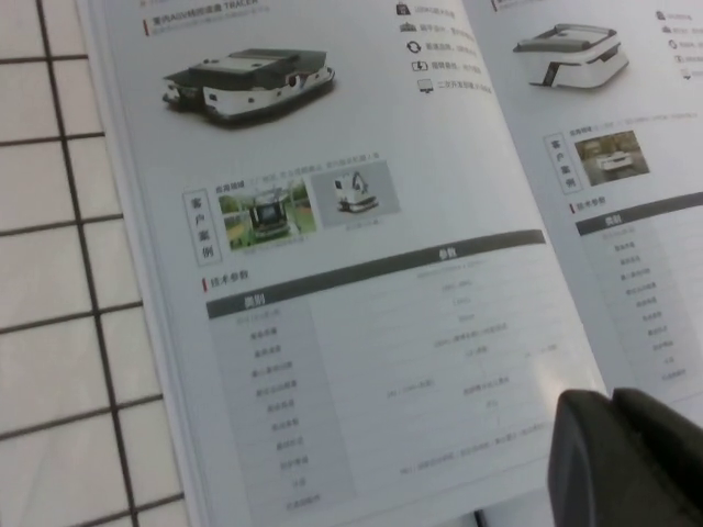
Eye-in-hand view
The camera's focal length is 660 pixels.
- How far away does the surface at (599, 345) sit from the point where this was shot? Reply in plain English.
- Relative to the camera, the surface at (599, 345) sits at a depth of 36.3 centimeters.
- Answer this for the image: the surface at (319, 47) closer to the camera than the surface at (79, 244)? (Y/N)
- N.
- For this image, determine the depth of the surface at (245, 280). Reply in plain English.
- The z-distance from the camera to the surface at (245, 280) is 32.9 centimeters.
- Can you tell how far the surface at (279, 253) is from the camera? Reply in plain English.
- The surface at (279, 253) lies at roughly 33.6 centimeters from the camera.
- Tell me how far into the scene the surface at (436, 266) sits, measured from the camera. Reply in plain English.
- From the lens, the surface at (436, 266) is about 34.7 centimeters away.
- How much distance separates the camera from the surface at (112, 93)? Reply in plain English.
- In camera coordinates, the surface at (112, 93) has a depth of 34.6 centimeters.
